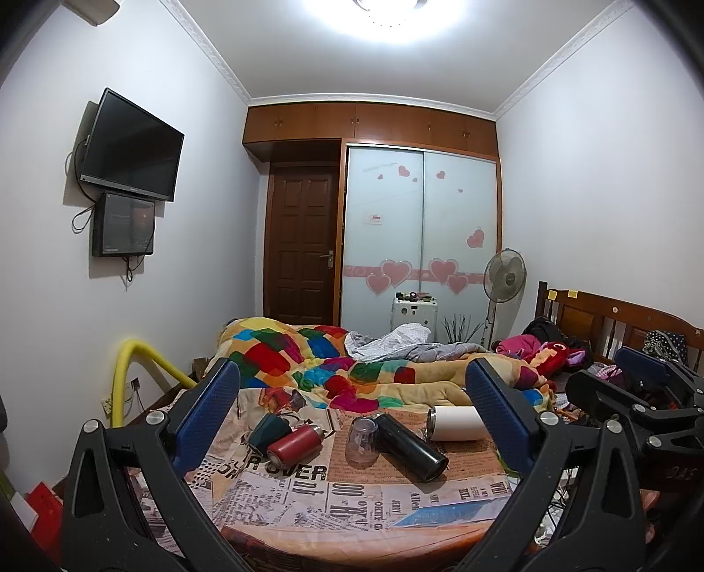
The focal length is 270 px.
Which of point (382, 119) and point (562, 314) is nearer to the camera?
point (562, 314)

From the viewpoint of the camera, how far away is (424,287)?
240.5cm

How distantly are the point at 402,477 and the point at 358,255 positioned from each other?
6.865 ft

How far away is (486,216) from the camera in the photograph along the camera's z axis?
91.33 inches

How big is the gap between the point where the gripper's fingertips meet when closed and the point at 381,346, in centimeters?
120.7

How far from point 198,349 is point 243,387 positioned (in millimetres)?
1262

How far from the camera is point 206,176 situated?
1769 mm

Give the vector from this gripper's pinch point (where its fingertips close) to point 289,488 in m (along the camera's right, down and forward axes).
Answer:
(-0.117, 0.345, 0.255)

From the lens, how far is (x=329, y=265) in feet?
9.937

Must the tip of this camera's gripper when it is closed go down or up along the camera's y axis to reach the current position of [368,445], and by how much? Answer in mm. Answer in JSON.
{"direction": "down", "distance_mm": 287}

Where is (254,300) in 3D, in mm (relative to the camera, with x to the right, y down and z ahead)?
(-1169, 197, 3065)

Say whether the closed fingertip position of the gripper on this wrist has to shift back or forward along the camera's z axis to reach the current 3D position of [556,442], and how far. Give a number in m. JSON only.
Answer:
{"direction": "back", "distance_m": 0.078}

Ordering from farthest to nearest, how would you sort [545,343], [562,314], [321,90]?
1. [321,90]
2. [562,314]
3. [545,343]

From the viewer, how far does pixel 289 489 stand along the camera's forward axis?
15.06 inches

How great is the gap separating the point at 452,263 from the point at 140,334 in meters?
2.473

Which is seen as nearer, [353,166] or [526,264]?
[526,264]

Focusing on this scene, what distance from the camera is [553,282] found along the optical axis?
4.968ft

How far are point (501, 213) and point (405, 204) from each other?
0.969 meters

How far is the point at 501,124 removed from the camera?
2073mm

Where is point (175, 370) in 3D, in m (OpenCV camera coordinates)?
(-1.073, 0.523, 1.317)

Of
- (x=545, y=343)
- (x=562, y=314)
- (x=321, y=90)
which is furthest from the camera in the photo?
(x=321, y=90)

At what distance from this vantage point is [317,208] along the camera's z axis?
2983 millimetres

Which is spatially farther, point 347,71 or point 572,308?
point 347,71

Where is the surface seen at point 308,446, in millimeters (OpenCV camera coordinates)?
(-90, 332, 474)

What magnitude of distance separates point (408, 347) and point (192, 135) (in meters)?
1.935

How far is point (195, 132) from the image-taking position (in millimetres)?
1471

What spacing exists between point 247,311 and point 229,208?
116.3 cm
